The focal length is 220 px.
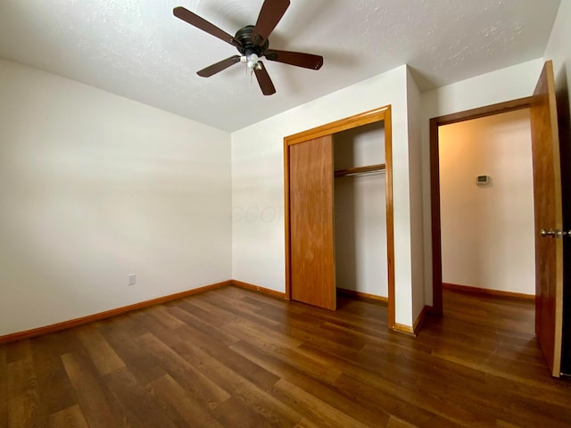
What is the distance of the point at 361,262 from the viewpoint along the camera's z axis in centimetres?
307

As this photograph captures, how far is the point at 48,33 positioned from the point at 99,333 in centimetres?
262

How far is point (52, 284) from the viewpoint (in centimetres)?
220

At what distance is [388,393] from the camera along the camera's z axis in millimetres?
1371

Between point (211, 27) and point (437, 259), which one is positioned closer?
point (211, 27)

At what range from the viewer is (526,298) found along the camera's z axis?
282cm

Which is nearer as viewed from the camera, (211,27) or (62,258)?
(211,27)

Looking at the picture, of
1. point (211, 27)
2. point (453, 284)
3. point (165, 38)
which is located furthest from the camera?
point (453, 284)

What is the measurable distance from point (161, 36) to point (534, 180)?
132 inches

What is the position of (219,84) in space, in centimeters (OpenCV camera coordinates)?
(-72, -140, 239)

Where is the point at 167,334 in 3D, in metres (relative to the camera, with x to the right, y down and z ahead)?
(-1.14, 1.17, 2.13)

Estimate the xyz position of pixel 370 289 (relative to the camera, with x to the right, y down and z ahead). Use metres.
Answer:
(1.15, 1.02, 2.98)

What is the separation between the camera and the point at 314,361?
169cm

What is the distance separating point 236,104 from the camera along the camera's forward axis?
2854mm

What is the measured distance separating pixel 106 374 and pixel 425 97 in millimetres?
3977

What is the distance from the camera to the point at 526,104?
2070mm

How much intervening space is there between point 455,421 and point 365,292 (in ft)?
6.10

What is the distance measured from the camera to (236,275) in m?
3.74

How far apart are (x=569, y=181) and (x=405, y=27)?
1.60 meters

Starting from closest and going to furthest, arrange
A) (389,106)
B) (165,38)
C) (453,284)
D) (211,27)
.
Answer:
(211,27), (165,38), (389,106), (453,284)

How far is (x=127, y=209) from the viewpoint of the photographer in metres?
2.69

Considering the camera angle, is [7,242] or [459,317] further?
[459,317]

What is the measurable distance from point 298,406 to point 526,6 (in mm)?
2982
